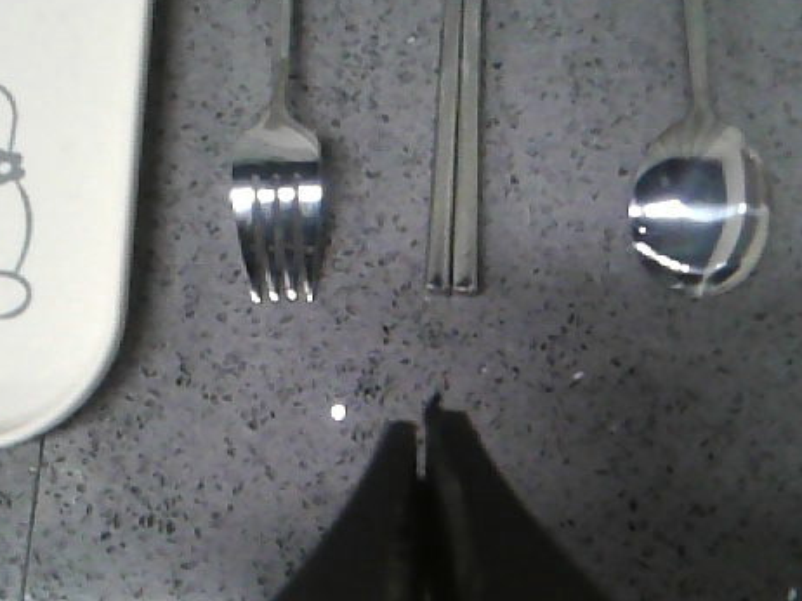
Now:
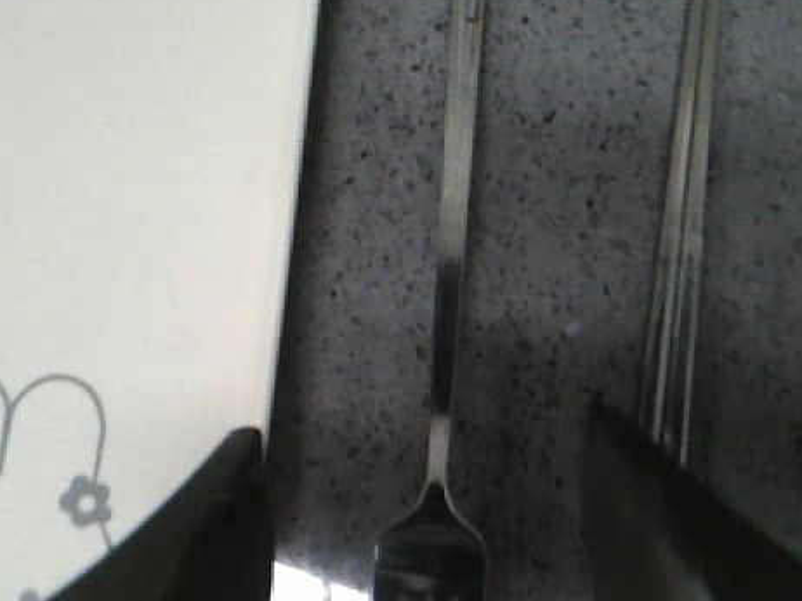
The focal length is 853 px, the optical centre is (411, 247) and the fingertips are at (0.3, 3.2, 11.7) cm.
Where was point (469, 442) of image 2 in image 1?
[313, 99]
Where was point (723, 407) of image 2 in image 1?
[509, 51]
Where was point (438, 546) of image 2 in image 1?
[285, 157]
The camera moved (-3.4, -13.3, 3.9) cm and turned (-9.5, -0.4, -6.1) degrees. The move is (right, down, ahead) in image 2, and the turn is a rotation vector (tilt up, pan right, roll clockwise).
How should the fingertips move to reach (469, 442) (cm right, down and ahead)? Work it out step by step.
In image 1: (313, 99)
Lens distortion: small
Corrected for the turn = (313, 99) rotated by (9.5, 0.4, 6.1) degrees = (340, -62)
Shift in y = -62 - 442 = -504 px
Pixels from centre = -62 - 247 = -309 px
Depth = (focal length * move down - pixels from centre * move ahead) / shift = (853 * (-13.3) - (-309) * 3.9) / (-504) = (-11344.9 - (-1205.1)) / (-504) = -10139.8 / (-504) = 20.1 cm
Right of the camera = (x - centre x) * depth / focal length = (469 - 411) * 20.1 / 853 = 1.4 cm
Down from the camera = (y - centre y) * depth / focal length = (442 - 247) * 20.1 / 853 = 4.6 cm
From the fingertips = (right, down, depth) - fingertips = (1.4, 4.6, 20.1) - (0.3, 3.2, 11.7) = (1.1, 1.4, 8.4) cm
Between the fingers? no
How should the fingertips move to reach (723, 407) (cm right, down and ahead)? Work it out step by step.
In image 1: (509, 51)
Lens distortion: small
Corrected for the turn = (509, 51) rotated by (9.5, 0.4, 6.1) degrees = (550, -92)
Shift in y = -92 - 407 = -499 px
Pixels from centre = -92 - 247 = -339 px
Depth = (focal length * move down - pixels from centre * move ahead) / shift = (853 * (-13.3) - (-339) * 3.9) / (-499) = (-11344.9 - (-1322.1)) / (-499) = -10022.8 / (-499) = 20.1 cm
Right of the camera = (x - centre x) * depth / focal length = (723 - 411) * 20.1 / 853 = 7.4 cm
Down from the camera = (y - centre y) * depth / focal length = (407 - 247) * 20.1 / 853 = 3.8 cm
From the fingertips = (right, down, depth) - fingertips = (7.4, 3.8, 20.1) - (0.3, 3.2, 11.7) = (7.1, 0.6, 8.4) cm
Between the fingers? no
